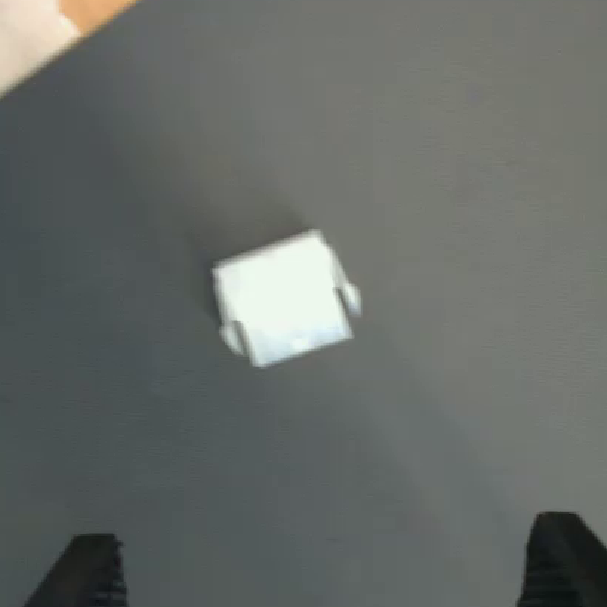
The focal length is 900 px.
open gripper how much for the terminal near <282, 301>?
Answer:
Approx. 3.1 centimetres.
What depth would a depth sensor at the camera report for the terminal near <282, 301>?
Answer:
Approx. 19.8 centimetres.
